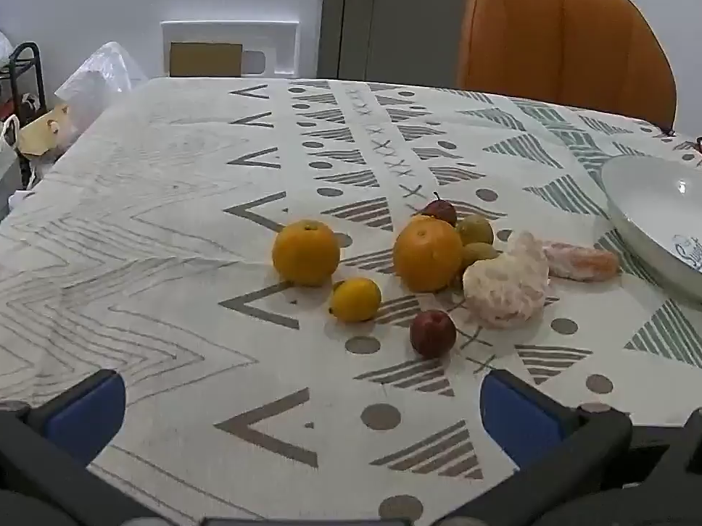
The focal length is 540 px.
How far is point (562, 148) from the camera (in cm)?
51.3
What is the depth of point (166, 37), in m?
1.694
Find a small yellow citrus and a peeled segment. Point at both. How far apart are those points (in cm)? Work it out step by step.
Small yellow citrus: at (356, 300), depth ~ 29.0 cm
Peeled segment: at (505, 290), depth ~ 29.1 cm
Offset across the image ~ 8.6 cm
Depth offset = 29.1 - 29.0 = 0.1 cm
Straight-line distance = sqrt(offset across the image**2 + depth offset**2) = sqrt(8.6**2 + 0.1**2) = 8.6 cm
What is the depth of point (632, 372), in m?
0.269
